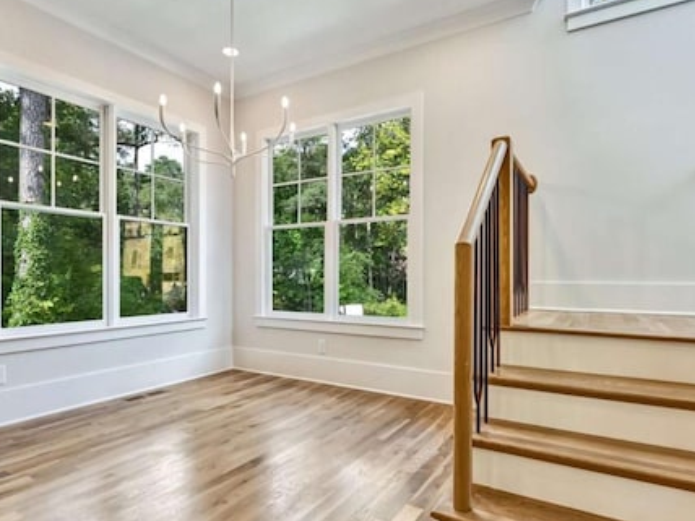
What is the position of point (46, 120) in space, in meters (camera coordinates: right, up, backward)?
(-2.28, 1.05, -3.27)

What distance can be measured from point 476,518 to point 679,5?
336 cm

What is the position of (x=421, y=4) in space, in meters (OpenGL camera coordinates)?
(0.55, 1.93, -3.35)

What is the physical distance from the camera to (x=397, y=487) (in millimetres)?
2078

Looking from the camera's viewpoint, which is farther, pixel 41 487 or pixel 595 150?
pixel 595 150

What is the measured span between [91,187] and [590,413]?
148 inches

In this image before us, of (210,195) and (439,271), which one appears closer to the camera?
(439,271)

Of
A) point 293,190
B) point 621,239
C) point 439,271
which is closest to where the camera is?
point 621,239

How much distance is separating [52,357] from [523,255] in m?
3.39

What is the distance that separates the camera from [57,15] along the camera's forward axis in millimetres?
3257

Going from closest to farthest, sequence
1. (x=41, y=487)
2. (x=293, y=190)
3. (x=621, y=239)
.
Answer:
(x=41, y=487) → (x=621, y=239) → (x=293, y=190)

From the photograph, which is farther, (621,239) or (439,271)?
(439,271)

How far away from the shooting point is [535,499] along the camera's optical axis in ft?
5.23

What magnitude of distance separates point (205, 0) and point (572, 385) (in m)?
3.42

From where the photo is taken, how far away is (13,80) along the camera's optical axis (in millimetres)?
3085

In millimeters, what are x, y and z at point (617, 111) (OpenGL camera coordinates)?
(1836, 1012, -3042)

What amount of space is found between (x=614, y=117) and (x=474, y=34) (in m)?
1.24

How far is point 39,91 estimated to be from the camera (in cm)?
323

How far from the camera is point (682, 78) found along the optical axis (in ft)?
9.43

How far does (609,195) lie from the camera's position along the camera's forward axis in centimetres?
305

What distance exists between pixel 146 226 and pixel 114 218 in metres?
0.35

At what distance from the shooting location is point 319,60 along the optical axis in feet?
13.5

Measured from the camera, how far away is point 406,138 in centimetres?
383
